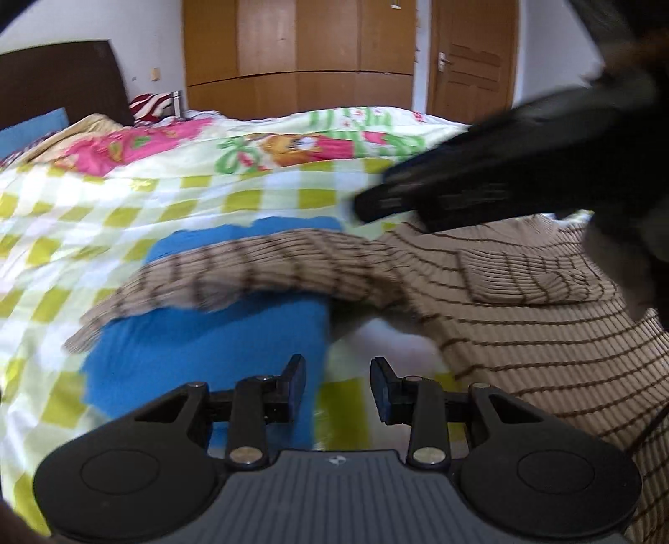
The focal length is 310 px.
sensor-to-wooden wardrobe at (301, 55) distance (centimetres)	168.1
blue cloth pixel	(209, 343)
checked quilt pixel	(126, 218)
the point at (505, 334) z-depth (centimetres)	23.7
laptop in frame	False
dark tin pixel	No dark tin in this image
